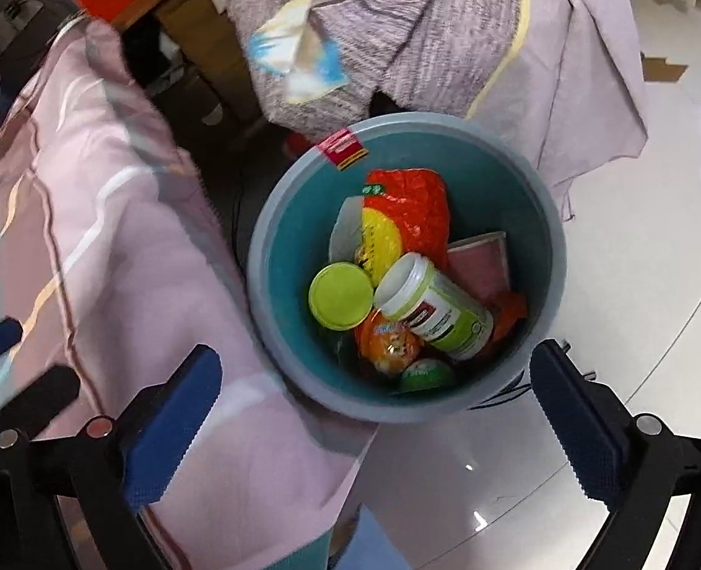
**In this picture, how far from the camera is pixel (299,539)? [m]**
~0.168 metres.

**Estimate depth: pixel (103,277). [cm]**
~24.7 centimetres.

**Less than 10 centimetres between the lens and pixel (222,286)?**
No.

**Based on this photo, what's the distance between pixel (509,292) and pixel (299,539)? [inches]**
~10.4 inches.

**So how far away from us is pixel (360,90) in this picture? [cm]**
~28.0 centimetres.

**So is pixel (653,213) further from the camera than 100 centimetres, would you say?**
No.

